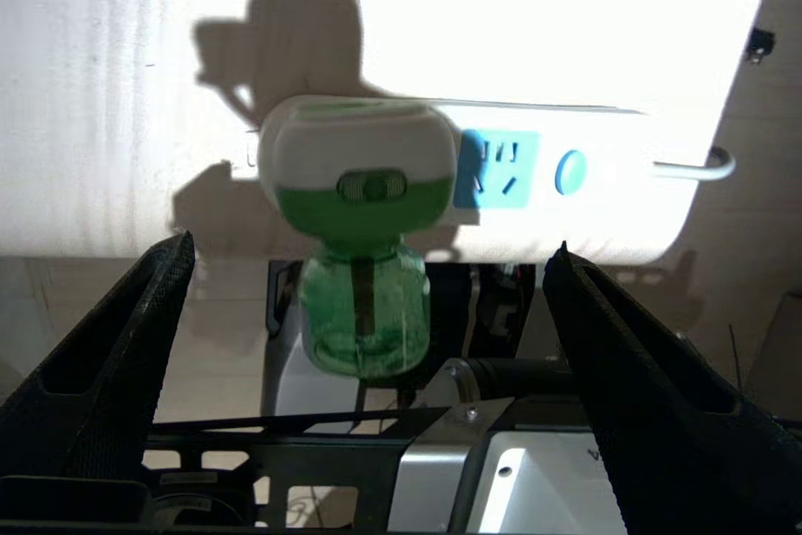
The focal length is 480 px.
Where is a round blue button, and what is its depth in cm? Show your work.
Position in the image: (570, 172)
Opposite edges: (565, 194), (575, 150)
Size in the image = sqrt((575 - 565)**2 + (194 - 150)**2) = 45 px
Actual size ~ 1.9 cm
Depth = focal length * actual size / size in the image = 480 * 1.9 / 45 = 20.3 cm
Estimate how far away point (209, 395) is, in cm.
122.1
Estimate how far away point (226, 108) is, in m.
0.22
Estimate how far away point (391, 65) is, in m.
0.22
